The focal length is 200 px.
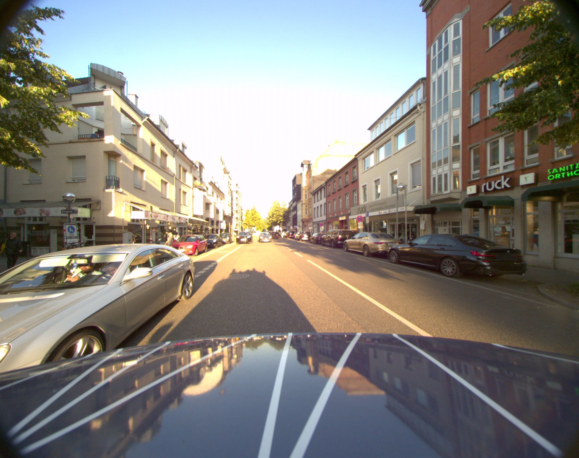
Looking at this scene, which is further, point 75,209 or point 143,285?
point 75,209

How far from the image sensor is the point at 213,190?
3823 cm

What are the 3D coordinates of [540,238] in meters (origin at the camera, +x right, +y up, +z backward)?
(9.55, -0.27, -7.76)

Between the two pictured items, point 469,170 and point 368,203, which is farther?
point 368,203

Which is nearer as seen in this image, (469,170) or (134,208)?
(469,170)

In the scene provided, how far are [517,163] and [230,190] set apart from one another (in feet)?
168

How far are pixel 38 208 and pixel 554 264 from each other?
27.5 m

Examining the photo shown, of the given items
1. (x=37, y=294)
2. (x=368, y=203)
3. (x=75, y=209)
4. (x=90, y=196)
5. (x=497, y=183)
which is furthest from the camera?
(x=368, y=203)

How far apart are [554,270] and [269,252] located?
13.7 meters

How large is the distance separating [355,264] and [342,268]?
4.00 ft

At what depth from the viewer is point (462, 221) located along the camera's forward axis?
1101 centimetres

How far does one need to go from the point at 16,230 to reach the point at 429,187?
2740cm

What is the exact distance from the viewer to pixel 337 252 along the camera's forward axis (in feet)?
50.5

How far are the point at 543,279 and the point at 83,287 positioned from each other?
1230cm

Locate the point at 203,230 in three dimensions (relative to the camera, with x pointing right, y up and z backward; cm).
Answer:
(-1388, 12, -3233)

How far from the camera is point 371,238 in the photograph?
12.1 metres

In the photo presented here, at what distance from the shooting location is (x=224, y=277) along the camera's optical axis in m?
7.55

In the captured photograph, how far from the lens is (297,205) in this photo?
63.8 meters

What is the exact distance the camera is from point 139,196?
15.4m

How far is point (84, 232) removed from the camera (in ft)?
43.2

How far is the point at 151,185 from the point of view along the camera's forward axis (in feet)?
56.1

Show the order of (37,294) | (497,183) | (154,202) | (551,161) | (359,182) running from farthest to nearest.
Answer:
1. (359,182)
2. (154,202)
3. (497,183)
4. (551,161)
5. (37,294)

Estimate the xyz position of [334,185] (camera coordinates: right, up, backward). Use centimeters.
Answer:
(676, 705, -3125)
